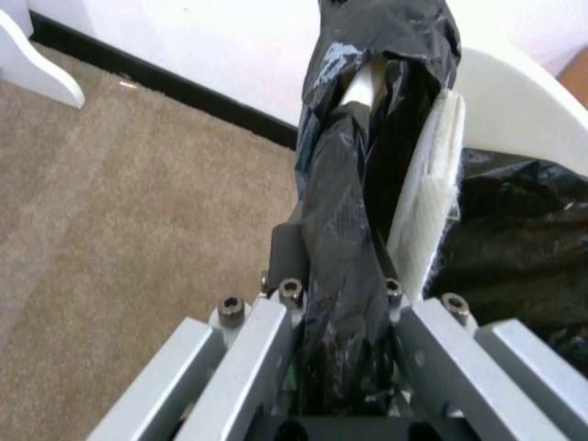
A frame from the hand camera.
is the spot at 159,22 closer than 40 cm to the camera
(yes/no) No.
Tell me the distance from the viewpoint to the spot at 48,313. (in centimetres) 43.7 cm.
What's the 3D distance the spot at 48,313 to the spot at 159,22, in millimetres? 454 mm.
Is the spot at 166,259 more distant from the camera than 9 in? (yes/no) Yes.
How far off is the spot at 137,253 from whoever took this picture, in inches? 20.7 in.
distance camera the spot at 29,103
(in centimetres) 57.0 cm.
